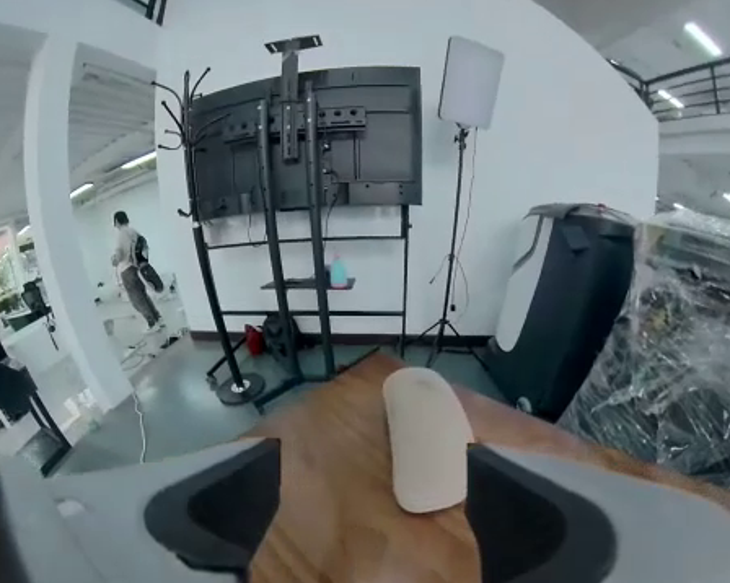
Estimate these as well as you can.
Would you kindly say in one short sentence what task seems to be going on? The gripper seems to be reaching towards a pale, rounded, elongated object on a wooden surface, perhaps to pick it up.
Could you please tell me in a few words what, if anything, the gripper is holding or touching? Nothing appears gripped; the jaws are open.
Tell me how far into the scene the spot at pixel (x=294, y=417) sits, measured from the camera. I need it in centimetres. approx. 26.4 cm
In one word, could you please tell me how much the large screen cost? Unknown
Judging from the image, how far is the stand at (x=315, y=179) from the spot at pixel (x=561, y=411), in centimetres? approx. 151.1 cm
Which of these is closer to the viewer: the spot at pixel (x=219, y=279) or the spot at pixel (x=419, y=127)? the spot at pixel (x=419, y=127)
